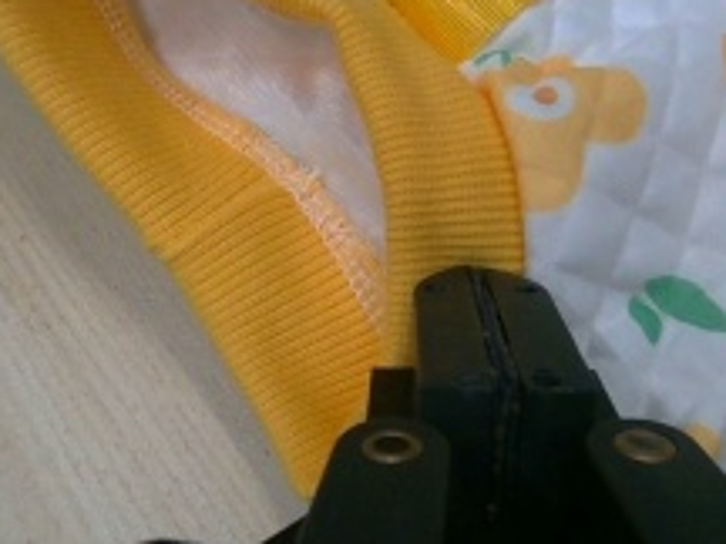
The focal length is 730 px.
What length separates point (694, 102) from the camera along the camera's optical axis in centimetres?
10.8

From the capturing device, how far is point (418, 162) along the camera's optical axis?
0.086 meters

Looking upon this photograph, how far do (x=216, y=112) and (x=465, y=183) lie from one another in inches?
1.53

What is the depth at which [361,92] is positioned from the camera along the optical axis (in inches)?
3.52

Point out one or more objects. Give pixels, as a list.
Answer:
- yellow ribbed band (438, 169)

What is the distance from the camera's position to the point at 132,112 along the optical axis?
10.3 centimetres

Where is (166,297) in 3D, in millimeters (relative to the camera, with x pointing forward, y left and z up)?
(136, 36, -5)

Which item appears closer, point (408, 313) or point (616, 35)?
point (408, 313)

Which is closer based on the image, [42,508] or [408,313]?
[408,313]

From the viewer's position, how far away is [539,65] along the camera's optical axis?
0.358 ft

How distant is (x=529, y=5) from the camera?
11.5cm

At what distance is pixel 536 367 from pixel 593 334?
16mm

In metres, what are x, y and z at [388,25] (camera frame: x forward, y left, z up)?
(0.094, -0.003, 0.032)

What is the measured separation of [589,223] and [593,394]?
4.0cm

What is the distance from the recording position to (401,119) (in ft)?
0.287

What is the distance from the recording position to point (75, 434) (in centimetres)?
13.0
